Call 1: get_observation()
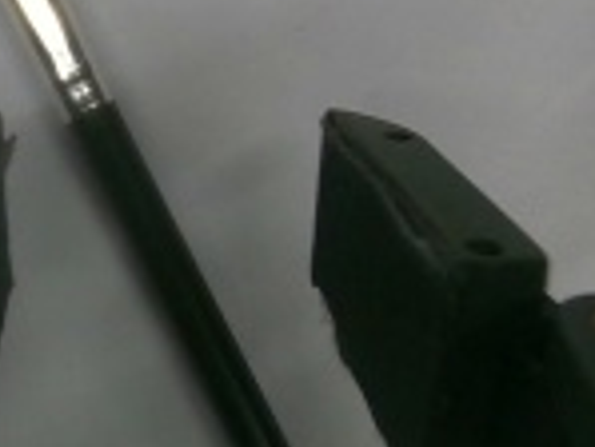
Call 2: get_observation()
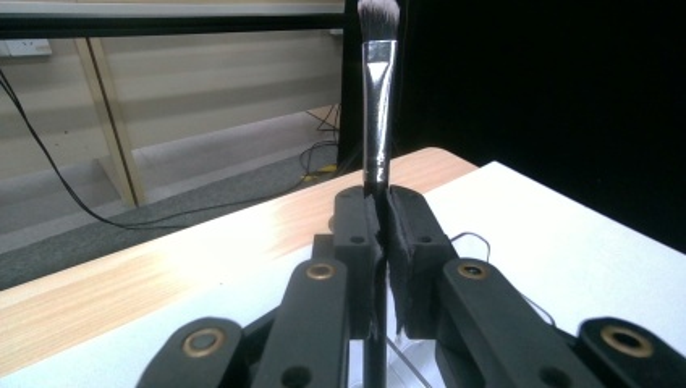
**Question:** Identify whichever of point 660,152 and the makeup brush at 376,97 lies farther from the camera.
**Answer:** point 660,152

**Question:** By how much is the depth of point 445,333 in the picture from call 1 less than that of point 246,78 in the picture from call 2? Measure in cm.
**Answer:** 132.5 centimeters

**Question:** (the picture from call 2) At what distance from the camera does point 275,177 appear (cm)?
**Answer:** 167.3 centimeters

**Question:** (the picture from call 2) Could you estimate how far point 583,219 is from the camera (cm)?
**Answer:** 39.7 centimeters

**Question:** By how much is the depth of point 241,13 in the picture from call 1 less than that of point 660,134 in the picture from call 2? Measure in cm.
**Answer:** 57.1 centimeters

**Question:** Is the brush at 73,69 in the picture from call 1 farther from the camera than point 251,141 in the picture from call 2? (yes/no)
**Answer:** no

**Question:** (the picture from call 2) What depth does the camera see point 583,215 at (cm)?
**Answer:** 40.4 centimeters

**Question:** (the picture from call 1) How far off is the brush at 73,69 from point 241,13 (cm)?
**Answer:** 2.5 centimeters

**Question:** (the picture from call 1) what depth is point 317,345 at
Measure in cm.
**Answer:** 13.3 centimeters

